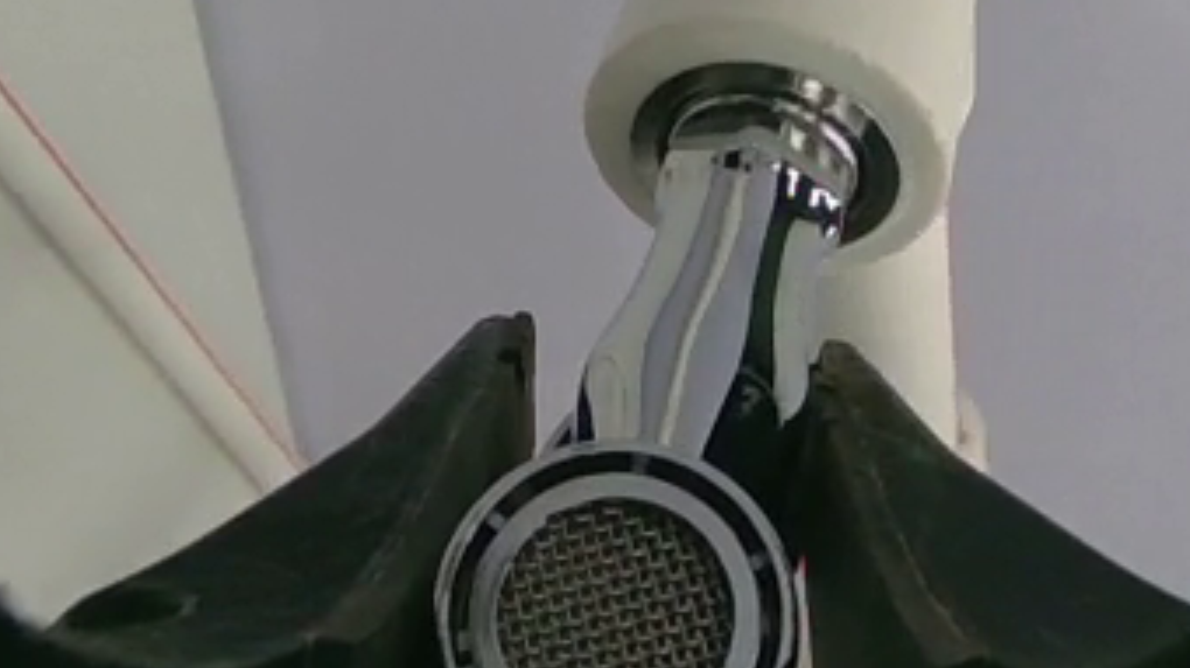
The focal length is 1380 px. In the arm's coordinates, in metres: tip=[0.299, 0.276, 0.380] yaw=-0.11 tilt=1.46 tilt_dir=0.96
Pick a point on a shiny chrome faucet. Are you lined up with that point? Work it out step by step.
Shiny chrome faucet: at (624, 631)
Going straight down, the gripper lands: left of the picture
Offset right in the picture ≈ -0.045 m (measured in the arm's xy plane; from this camera angle, the point appears right of the landing spot)
Offset up in the picture ≈ -0.023 m
Picture right, in the arm's axes = (cos(yaw), sin(yaw)) = (cos(-0.11), sin(-0.11)) = (0.994, -0.110)
Picture up, in the arm's axes = (-sin(yaw), cos(yaw)) = (0.110, 0.994)
Move = offset right * picture right + offset up * picture up = -0.045 * (0.994, -0.110) + (-0.023) * (0.110, 0.994) = (-0.047, -0.018) m
Target = tip + move = (0.299, 0.276) + (-0.047, -0.018) = (0.252, 0.258) m
Distance to move = sqrt((-0.047)^2 + (-0.018)^2) = 0.050 m
Lined up (within 0.02 m)? 0.050 >= 0.02, so no
